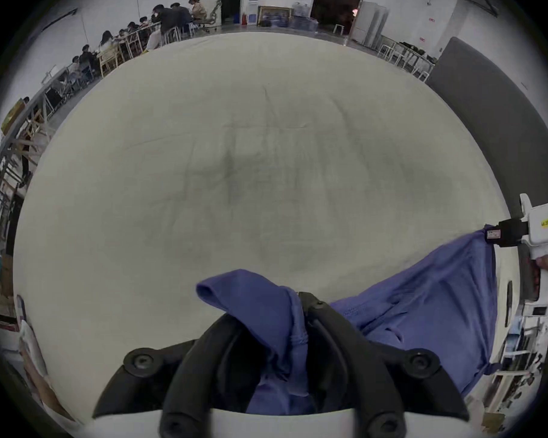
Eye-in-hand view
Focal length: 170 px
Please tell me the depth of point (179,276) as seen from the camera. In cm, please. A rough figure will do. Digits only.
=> 14
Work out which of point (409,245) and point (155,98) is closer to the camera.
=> point (409,245)
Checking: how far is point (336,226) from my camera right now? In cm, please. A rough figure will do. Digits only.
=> 17
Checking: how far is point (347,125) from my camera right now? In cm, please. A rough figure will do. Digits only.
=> 23
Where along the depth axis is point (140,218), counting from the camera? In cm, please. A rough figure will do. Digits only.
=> 15
